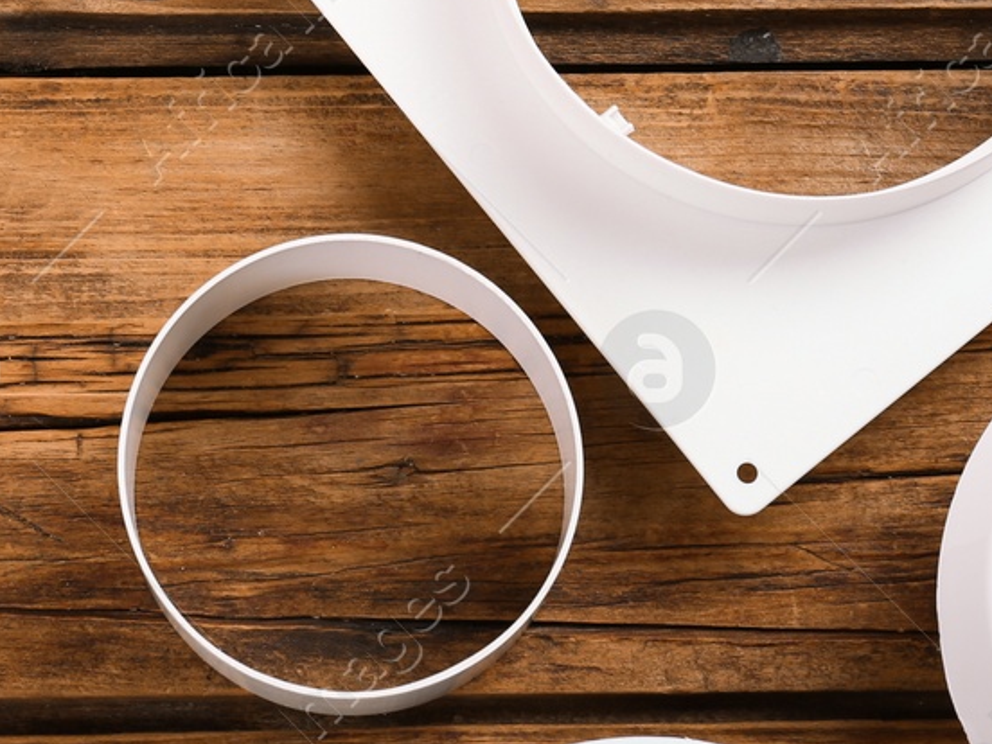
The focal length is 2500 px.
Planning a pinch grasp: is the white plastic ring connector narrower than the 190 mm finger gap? Yes.
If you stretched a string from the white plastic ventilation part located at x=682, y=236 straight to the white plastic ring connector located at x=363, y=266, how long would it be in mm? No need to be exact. Roughly 68 mm.
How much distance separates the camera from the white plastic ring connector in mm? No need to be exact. Roughly 535 mm.
